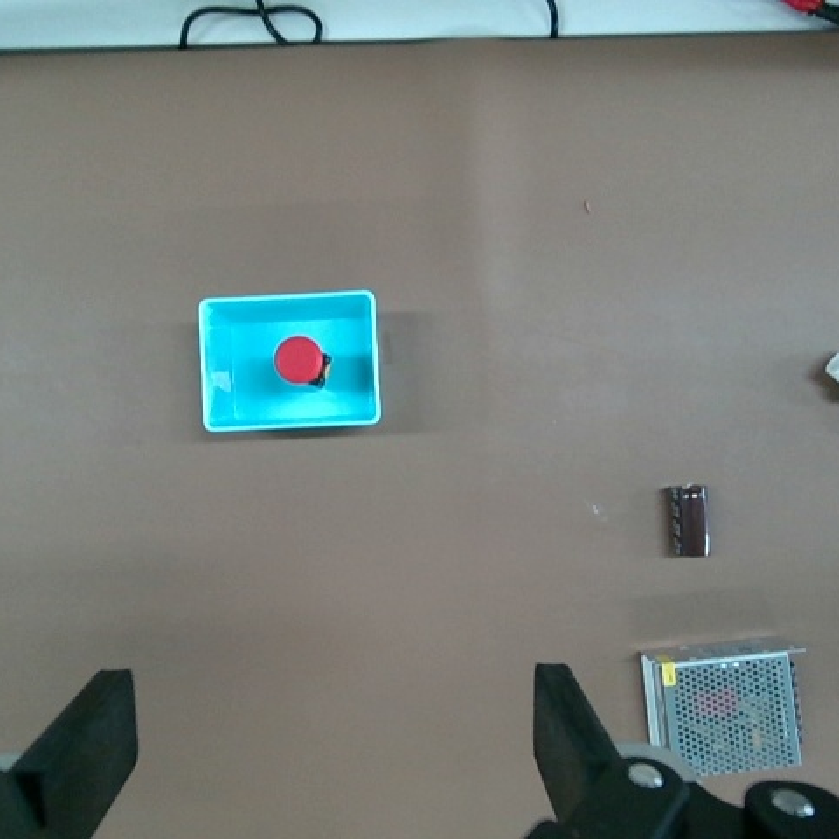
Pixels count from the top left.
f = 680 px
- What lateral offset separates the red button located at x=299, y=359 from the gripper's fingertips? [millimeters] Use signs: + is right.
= -55
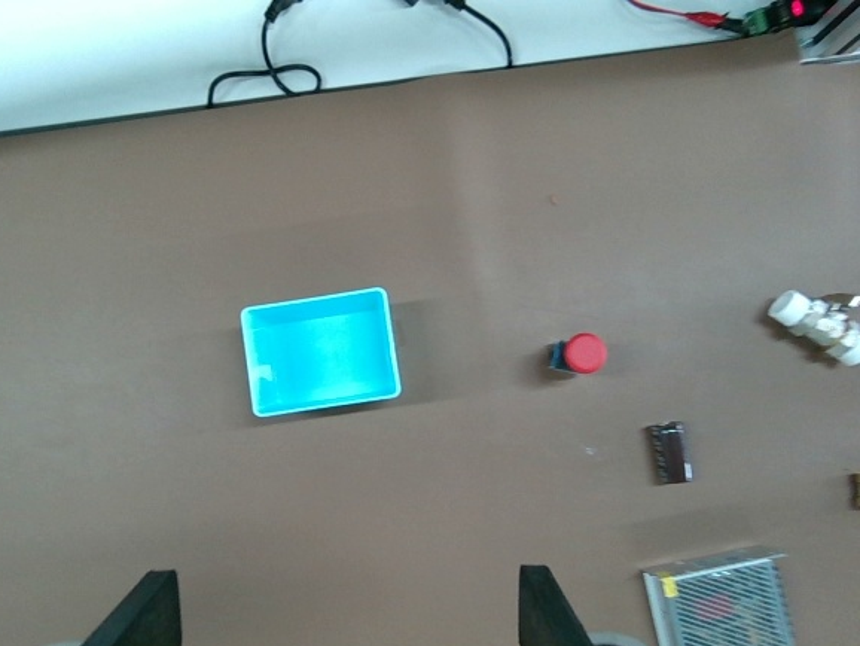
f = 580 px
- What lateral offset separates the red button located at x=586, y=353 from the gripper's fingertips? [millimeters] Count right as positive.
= 196
